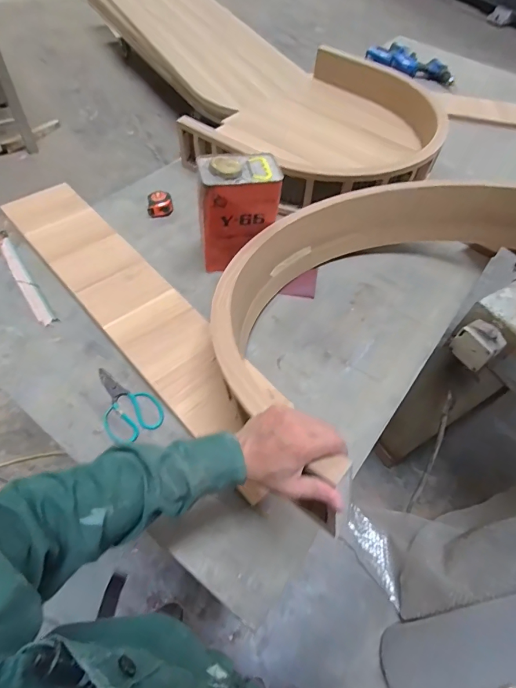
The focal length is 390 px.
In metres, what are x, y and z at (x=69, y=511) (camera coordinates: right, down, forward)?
(-0.170, 0.151, 0.356)

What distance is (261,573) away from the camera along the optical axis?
60.6 cm

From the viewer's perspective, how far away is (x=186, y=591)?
4.058ft

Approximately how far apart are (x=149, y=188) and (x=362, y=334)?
75.0 centimetres

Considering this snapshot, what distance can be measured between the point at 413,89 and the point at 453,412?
1293mm

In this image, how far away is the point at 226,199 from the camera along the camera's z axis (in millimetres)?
826

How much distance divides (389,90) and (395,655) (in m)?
2.00

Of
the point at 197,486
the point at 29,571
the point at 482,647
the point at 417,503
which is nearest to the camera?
the point at 29,571

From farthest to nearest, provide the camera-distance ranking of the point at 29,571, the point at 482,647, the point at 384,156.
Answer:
the point at 384,156, the point at 482,647, the point at 29,571

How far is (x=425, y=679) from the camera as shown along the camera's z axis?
1066 mm

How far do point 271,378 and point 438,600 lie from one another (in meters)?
0.82

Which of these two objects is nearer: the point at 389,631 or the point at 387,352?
the point at 387,352

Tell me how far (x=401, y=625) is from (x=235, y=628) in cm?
49.6

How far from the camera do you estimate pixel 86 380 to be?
30.52 inches

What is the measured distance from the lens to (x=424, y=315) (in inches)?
37.81

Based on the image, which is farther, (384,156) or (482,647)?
(384,156)

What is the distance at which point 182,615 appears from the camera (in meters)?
1.20

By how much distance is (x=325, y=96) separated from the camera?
5.271 feet

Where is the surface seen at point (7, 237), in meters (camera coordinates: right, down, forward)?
(-0.630, -0.267, 0.991)

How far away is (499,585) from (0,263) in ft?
4.64

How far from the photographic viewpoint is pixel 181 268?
39.43 inches

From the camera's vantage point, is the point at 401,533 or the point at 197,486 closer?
the point at 197,486

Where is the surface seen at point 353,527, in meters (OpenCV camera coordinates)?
(0.328, 0.628, 1.351)
